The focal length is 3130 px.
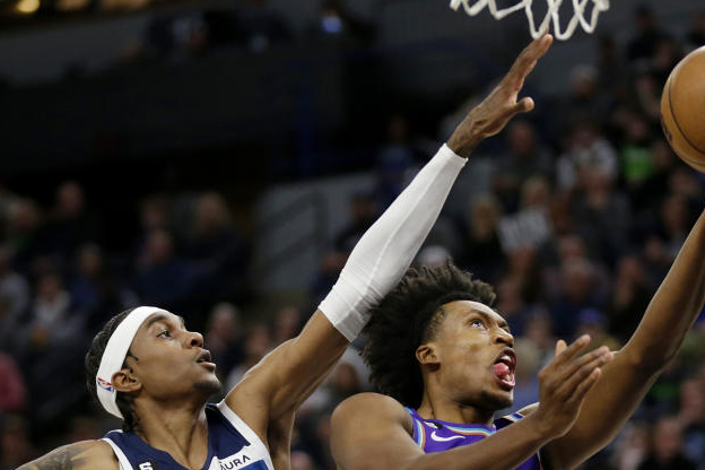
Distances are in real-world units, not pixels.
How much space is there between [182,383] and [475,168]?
1959 centimetres

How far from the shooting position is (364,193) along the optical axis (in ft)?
90.7

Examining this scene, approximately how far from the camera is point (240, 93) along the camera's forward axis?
1264 inches

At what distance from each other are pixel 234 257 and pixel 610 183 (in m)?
5.23

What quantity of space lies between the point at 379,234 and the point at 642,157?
16591 mm

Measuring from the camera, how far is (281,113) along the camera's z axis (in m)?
31.8

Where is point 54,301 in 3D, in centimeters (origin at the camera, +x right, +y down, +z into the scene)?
(-263, 58, 2773)

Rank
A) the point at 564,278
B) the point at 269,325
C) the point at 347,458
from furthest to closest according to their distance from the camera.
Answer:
the point at 269,325 → the point at 564,278 → the point at 347,458

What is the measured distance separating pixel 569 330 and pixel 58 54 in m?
15.7

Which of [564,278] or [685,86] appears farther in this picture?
[564,278]

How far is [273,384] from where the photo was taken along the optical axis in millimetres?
8653

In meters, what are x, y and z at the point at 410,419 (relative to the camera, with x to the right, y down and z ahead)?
(0.15, 0.47, 7.90)

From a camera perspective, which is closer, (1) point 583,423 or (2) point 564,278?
(1) point 583,423

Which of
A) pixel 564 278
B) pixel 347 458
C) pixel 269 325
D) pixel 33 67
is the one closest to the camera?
pixel 347 458

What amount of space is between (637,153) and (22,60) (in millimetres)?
13187

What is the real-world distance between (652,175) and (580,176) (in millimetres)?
767

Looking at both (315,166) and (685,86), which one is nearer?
(685,86)

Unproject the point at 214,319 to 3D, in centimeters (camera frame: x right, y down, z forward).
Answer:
(-113, 69, 2557)

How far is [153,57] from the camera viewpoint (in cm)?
3339

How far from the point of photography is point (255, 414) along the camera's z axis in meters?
8.58

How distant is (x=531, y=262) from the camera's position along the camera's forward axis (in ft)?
75.1

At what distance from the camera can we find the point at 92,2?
3718cm

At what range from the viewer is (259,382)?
341 inches
